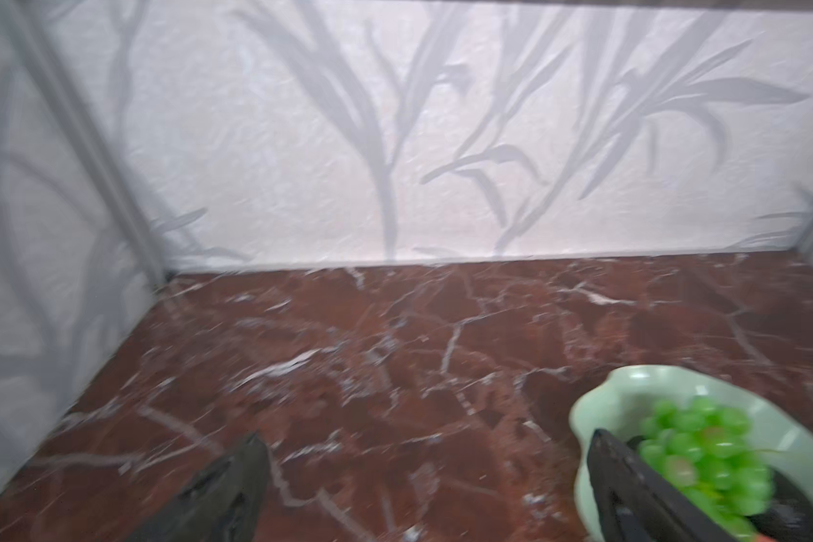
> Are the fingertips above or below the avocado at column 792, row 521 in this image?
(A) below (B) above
B
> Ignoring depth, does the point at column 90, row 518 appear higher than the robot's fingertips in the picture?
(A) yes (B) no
B
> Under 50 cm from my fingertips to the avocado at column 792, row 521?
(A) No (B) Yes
B
